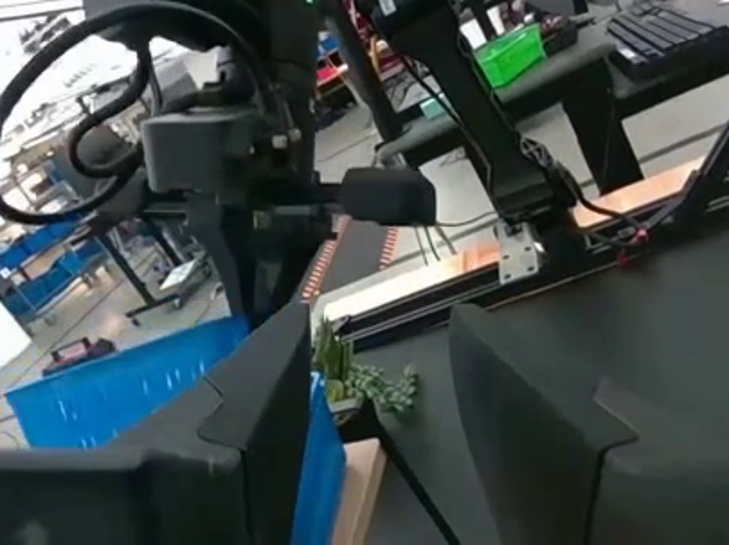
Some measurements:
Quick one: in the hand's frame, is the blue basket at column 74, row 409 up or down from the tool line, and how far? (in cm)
Down by 15.2 centimeters.
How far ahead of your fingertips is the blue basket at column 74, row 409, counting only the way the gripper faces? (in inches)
6.8 inches.
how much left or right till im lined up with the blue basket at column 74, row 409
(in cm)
Left by 15.3 centimeters.
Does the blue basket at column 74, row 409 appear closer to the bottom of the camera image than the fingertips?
Yes.
